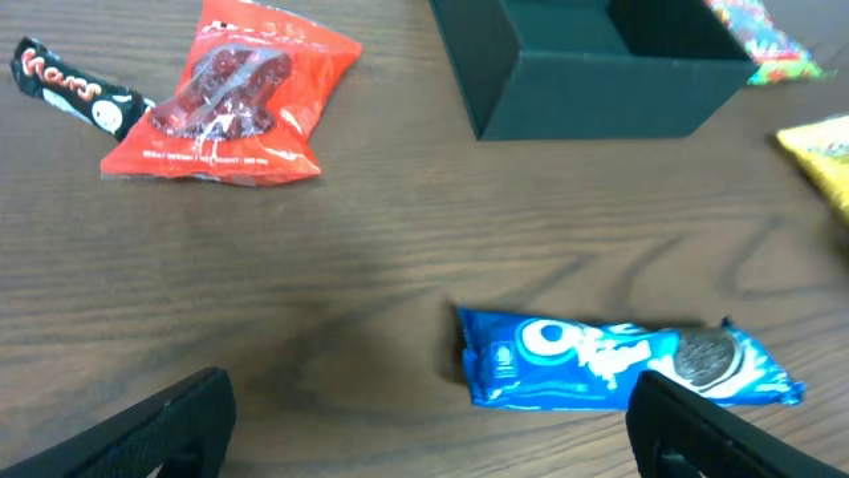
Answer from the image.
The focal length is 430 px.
the Oreo packet at pixel [544, 364] camera distance (millimeters): 203
left/right shift for the red-orange packet at pixel [226, 134] (millimeters): 110 to the left
the Oreo packet at pixel [544, 364] left/right of gripper: right
Up/down to aim the fingers at the red-orange packet at pixel [226, 134] (camera frame): up
